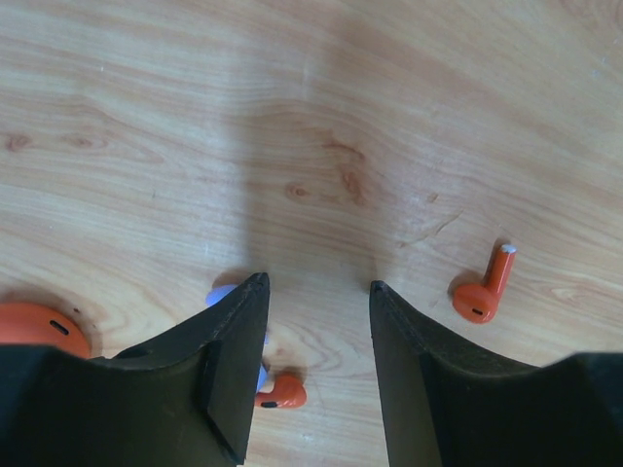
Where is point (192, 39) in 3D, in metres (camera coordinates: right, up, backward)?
(-0.038, 0.060, -0.115)

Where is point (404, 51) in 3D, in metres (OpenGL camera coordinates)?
(0.027, 0.057, -0.117)

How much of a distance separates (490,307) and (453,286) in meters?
0.016

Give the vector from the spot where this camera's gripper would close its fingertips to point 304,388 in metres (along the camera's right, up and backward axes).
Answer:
(-0.005, -0.048, -0.017)

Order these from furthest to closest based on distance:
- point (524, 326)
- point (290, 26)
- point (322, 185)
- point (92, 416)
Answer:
point (524, 326) → point (322, 185) → point (290, 26) → point (92, 416)

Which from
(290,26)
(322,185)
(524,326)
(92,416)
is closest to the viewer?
(92,416)

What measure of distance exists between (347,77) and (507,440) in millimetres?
107

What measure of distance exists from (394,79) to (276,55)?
0.038 meters

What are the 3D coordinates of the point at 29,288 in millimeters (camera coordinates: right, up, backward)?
(-117, -21, -153)

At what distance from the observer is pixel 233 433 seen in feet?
0.314

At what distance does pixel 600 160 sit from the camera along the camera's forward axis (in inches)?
5.16

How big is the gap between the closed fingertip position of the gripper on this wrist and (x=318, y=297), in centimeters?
0.8

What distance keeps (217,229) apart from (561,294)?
140mm

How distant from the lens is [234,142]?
5.06 inches

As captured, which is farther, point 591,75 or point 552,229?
point 552,229

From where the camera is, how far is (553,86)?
12.1 centimetres

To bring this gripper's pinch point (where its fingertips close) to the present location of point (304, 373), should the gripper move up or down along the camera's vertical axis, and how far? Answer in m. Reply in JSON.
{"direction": "down", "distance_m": 0.043}

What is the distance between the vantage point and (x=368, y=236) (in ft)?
0.470

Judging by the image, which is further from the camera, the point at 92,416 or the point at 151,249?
the point at 151,249

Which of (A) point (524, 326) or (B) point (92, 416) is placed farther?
(A) point (524, 326)

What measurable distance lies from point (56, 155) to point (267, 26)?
0.277 ft

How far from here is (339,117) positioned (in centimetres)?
12.5

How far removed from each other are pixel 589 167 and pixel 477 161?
1.58 inches

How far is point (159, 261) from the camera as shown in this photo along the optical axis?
147 mm

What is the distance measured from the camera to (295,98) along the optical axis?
0.123m

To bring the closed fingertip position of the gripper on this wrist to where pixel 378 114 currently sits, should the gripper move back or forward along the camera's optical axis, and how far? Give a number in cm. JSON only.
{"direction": "back", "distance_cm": 2.5}

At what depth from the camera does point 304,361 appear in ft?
0.553
